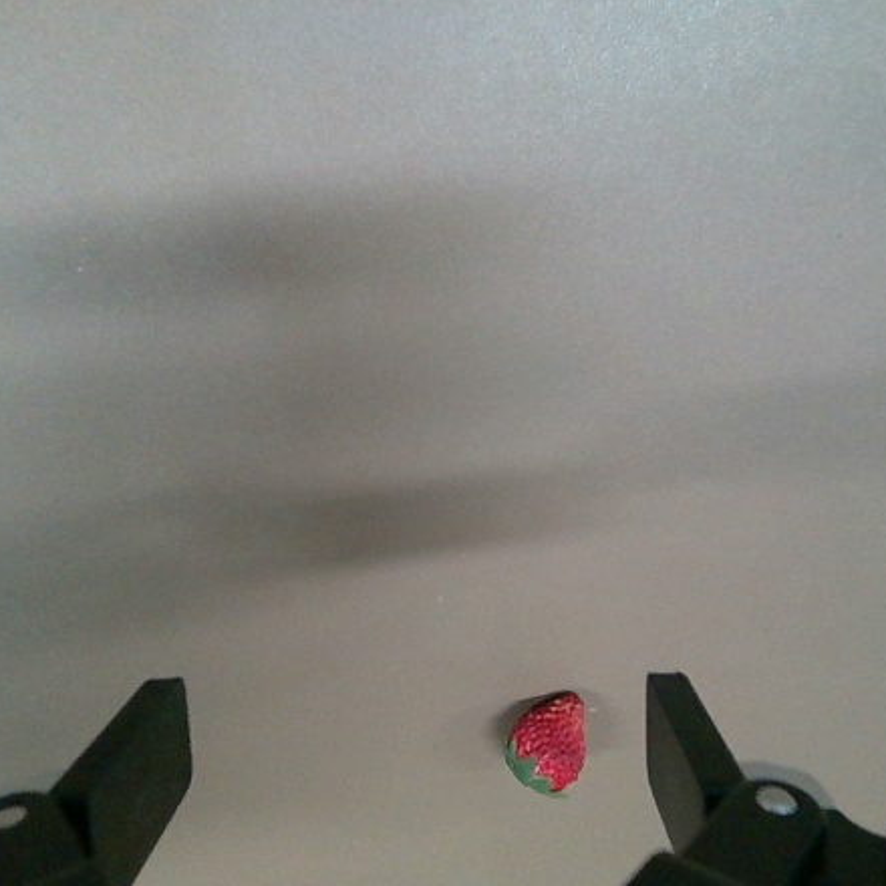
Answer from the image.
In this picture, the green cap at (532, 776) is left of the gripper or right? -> Right.
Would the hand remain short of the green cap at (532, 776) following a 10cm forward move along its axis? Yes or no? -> Yes.
